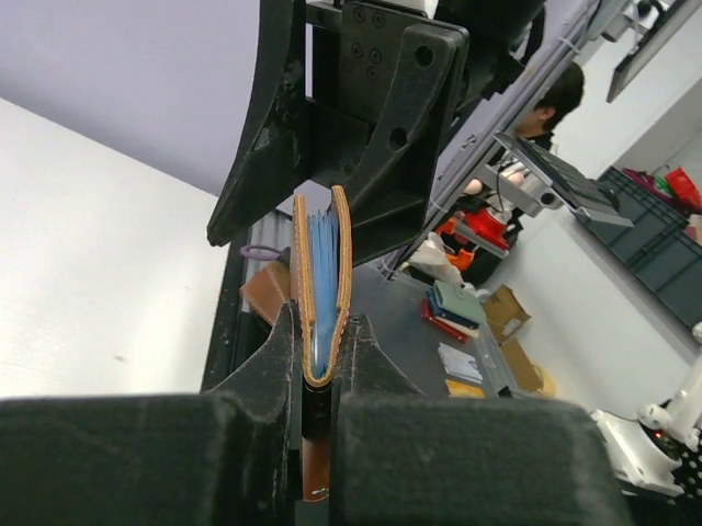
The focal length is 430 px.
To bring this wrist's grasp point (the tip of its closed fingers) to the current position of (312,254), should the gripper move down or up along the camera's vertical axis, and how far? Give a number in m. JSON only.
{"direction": "up", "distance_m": 0.023}

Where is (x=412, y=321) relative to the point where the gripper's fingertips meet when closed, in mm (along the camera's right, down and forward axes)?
(120, 83, 676)

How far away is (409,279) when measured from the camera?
0.946m

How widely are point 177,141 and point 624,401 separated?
2.292 meters

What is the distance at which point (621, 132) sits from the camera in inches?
100.38

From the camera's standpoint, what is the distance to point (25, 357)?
15.11 inches

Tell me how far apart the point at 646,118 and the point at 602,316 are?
1179 millimetres

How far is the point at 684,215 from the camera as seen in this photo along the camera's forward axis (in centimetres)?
230.7

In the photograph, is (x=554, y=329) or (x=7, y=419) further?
(x=554, y=329)

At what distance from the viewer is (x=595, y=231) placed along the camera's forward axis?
8.598ft

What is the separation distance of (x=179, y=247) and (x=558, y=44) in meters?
0.659

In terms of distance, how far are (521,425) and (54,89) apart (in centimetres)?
83.0

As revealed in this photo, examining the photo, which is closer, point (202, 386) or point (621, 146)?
point (202, 386)

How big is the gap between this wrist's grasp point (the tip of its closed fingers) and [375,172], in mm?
70

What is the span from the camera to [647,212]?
2.400 metres

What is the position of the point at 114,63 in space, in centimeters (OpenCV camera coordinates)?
(-36.2, -31.1, 64.2)

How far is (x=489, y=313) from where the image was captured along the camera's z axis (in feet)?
9.718

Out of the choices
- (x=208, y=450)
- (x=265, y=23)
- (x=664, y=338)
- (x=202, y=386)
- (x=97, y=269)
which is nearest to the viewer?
(x=208, y=450)

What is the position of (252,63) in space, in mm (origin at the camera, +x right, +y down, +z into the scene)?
(-158, -320, 665)

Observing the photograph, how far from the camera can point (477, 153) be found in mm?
762

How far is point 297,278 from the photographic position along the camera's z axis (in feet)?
0.425

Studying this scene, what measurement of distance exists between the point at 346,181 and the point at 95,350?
0.340m

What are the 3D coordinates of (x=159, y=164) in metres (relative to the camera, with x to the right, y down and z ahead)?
(-0.338, -0.180, 0.741)

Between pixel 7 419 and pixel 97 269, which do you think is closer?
pixel 7 419

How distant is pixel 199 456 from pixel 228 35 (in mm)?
728

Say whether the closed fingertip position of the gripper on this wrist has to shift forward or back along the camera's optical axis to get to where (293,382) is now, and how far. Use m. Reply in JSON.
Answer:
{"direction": "back", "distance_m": 0.065}

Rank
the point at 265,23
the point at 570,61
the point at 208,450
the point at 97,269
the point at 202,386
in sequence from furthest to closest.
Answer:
the point at 570,61, the point at 97,269, the point at 202,386, the point at 265,23, the point at 208,450
